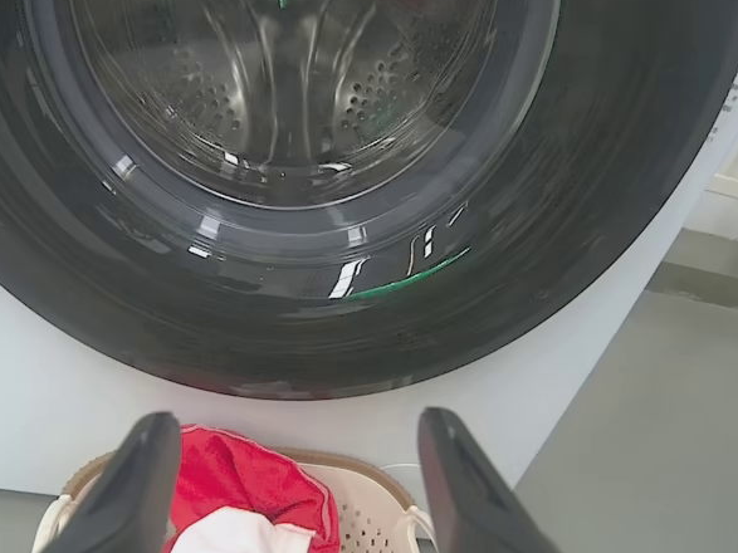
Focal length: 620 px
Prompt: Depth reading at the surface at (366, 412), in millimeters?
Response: 504 mm

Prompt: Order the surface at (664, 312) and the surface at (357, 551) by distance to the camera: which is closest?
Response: The surface at (357, 551)

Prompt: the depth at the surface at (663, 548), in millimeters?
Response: 718 mm

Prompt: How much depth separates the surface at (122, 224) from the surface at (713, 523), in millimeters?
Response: 393 mm

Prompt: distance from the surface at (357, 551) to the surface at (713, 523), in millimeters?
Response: 504 mm

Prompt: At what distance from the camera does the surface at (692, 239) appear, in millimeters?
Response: 1492 mm

